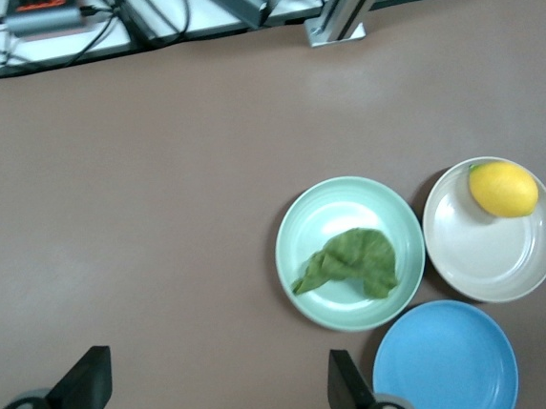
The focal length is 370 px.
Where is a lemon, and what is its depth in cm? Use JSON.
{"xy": [503, 188], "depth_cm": 46.7}
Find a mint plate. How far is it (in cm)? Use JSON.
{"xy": [317, 224], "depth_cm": 49.5}
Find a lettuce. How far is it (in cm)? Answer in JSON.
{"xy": [350, 263], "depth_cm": 48.3}
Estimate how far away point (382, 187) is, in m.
0.487
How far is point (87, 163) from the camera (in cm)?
48.2
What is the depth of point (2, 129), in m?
0.477
